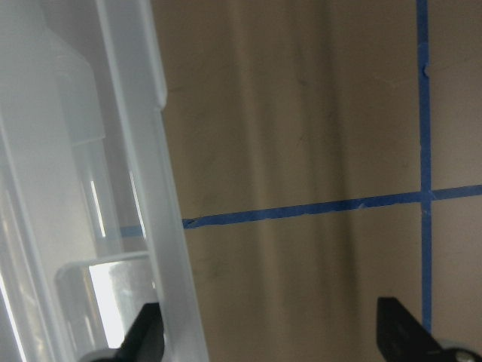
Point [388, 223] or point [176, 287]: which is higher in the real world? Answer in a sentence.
Point [176, 287] is higher.

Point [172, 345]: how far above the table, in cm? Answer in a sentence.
It's 14.2 centimetres up.

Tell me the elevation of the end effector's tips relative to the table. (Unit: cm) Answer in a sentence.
The drop is 16.7 centimetres.

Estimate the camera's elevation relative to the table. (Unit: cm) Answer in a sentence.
It's 31.3 centimetres up.

